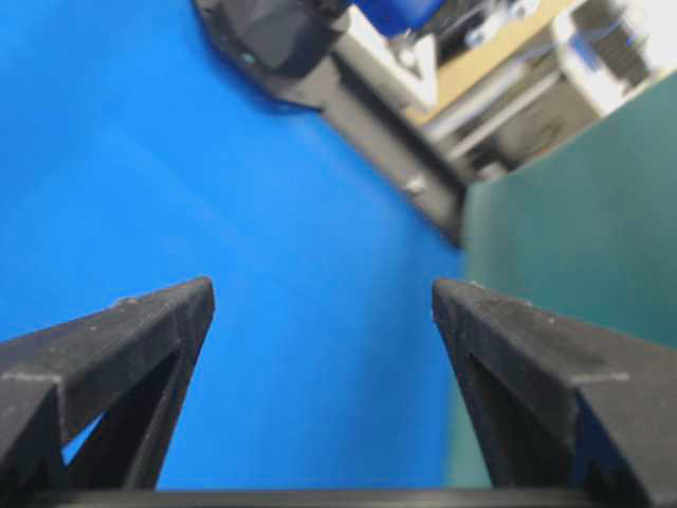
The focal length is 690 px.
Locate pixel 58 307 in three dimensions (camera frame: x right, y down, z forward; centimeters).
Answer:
(-17.6, 2.9, 43.9)

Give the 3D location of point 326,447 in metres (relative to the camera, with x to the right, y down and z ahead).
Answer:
(-0.006, 0.147, 0.546)

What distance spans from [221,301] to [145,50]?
269 millimetres

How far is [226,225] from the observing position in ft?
1.967

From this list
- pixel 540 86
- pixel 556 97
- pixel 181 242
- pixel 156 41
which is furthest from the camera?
pixel 556 97

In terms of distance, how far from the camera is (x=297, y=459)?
20.37 inches

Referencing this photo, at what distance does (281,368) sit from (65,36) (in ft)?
1.095

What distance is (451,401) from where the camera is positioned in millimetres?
712

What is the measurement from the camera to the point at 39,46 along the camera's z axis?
21.75 inches

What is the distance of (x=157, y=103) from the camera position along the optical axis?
0.619 m

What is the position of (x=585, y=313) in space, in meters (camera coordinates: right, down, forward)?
(0.255, 0.053, 0.695)

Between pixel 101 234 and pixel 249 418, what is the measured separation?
0.562ft

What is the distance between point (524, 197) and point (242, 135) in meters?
0.434

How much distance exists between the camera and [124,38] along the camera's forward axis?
25.01 inches

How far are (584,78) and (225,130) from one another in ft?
7.871

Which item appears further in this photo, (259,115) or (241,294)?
(259,115)

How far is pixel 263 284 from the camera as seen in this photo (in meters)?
0.595

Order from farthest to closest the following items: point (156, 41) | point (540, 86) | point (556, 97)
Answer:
point (556, 97), point (540, 86), point (156, 41)

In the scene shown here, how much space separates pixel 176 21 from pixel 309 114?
0.603 ft

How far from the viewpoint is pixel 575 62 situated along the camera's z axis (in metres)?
2.735

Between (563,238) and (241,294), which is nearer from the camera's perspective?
(241,294)

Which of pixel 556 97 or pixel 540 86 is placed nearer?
pixel 540 86

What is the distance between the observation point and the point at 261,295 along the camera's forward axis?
58.5 centimetres
